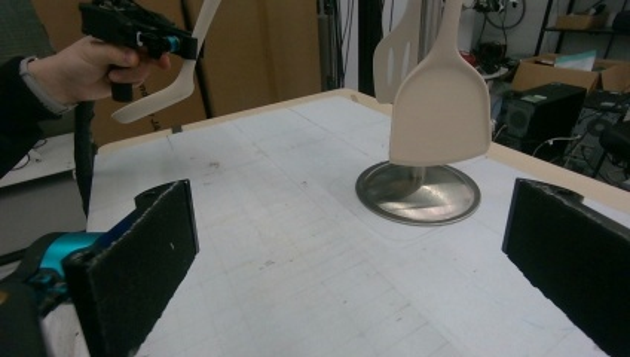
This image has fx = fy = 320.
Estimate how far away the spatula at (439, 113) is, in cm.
29.0
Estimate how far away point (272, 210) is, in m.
0.386
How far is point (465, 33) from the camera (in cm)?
279.5
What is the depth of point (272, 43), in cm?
191.2
